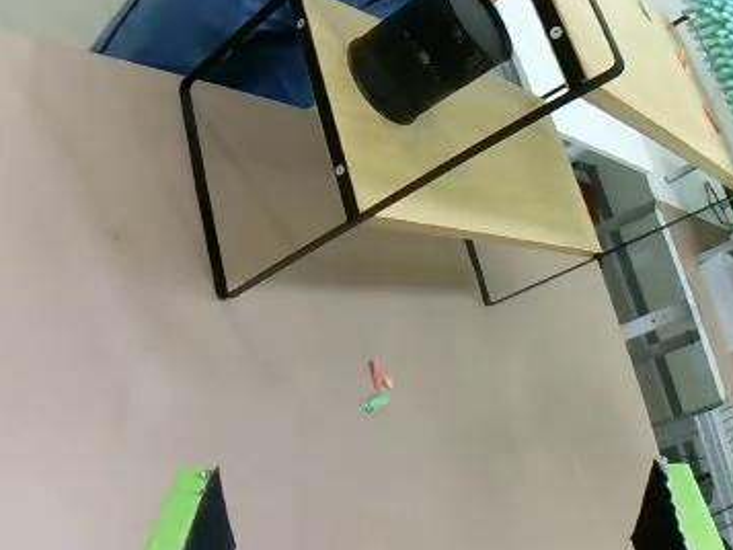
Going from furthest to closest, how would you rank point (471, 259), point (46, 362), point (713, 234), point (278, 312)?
point (713, 234), point (471, 259), point (278, 312), point (46, 362)

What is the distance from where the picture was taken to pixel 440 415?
0.781 meters

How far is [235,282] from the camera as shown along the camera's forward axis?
2.116 feet

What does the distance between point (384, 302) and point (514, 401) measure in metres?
0.233

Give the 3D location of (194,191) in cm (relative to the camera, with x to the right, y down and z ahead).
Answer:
(-15.8, -7.6, 66.1)

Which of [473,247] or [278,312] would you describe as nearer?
[278,312]

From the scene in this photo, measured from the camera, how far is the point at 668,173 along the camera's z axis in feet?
6.653

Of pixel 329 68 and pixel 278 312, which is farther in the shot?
pixel 278 312

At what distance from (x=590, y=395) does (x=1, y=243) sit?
85.4cm

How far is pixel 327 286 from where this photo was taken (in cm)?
73.7

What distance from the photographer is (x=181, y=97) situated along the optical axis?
0.685 meters

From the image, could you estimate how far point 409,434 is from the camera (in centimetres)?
73.2

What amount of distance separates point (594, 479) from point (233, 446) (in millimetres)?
600

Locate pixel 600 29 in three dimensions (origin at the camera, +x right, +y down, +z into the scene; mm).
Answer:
(146, -156, 435)

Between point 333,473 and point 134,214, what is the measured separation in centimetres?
28.1

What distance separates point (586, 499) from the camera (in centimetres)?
93.4

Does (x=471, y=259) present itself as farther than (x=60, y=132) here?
Yes

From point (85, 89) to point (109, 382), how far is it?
266mm

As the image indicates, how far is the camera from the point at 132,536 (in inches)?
18.48

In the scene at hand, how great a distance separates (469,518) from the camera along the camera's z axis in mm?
742

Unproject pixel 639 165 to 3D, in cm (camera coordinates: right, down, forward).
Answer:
(72.0, -29.5, 185.5)

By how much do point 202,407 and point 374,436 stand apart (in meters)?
0.195

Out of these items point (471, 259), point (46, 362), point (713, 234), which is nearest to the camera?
point (46, 362)
